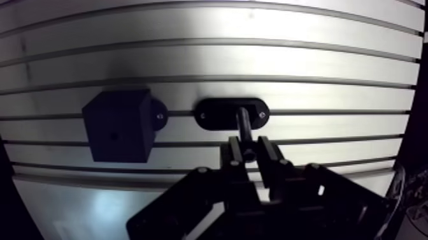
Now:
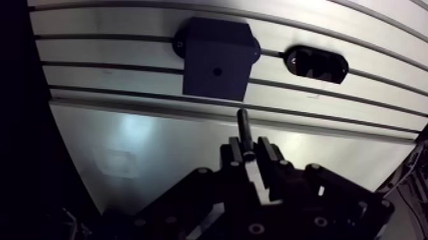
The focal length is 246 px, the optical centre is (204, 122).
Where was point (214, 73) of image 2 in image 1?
[113, 139]
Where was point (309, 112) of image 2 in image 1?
hidden
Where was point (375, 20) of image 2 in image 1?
[285, 48]
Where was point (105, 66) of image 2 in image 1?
[48, 144]
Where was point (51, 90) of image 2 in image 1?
[13, 166]
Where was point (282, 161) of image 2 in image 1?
on the gripper
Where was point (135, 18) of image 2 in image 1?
[60, 99]
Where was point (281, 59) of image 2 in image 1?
[192, 117]
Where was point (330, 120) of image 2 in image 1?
hidden
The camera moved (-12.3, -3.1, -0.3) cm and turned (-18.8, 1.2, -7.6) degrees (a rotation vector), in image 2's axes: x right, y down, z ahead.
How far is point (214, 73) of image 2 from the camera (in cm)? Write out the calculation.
Match in image 1: (113, 139)
Lens distortion: too large to triangulate
Depth ≈ 27.0 cm
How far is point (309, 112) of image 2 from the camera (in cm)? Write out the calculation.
Match in image 1: hidden, so can't triangulate
Depth ≈ 38.9 cm
